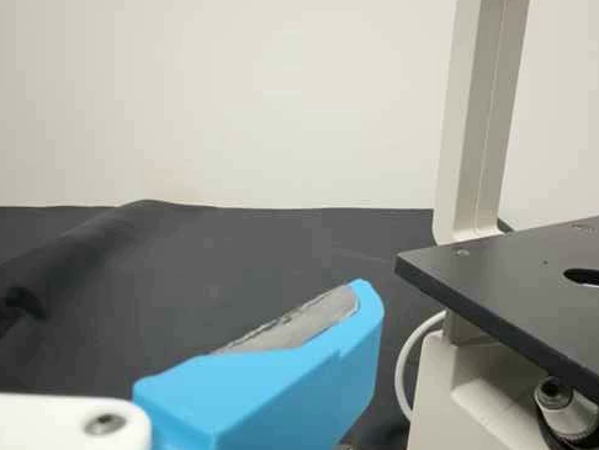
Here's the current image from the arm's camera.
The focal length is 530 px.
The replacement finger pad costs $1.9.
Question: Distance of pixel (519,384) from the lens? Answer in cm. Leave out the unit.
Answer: 34.2

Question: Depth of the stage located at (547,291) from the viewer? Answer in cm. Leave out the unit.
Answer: 27.7

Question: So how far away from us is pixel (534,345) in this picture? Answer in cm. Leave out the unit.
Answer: 23.0

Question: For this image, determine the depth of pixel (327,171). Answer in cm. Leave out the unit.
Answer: 100.1

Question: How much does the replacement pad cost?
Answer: The replacement finger pad costs $1.9.

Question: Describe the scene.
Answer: A blue gripper finger with a grey pad reaches in from the bottom of the view, next to a white part with a screw. On the right is an off-white instrument that looks like a microscope, with a flat dark plate and an upright column. A dark cloth covers the surface behind, in front of a plain pale wall.

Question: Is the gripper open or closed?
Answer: Can't tell; only one finger is clearly visible.

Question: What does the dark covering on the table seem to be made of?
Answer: It seems to be made of fabric.

